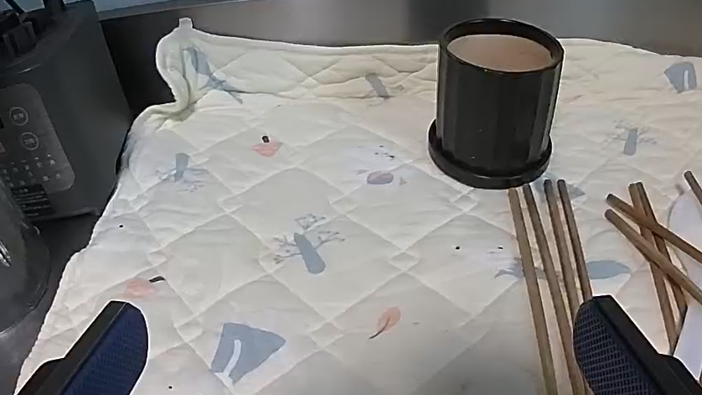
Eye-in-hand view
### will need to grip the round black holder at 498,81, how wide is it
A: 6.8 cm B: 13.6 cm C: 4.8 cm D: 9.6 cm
D

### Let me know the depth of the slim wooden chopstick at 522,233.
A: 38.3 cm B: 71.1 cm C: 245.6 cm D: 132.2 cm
A

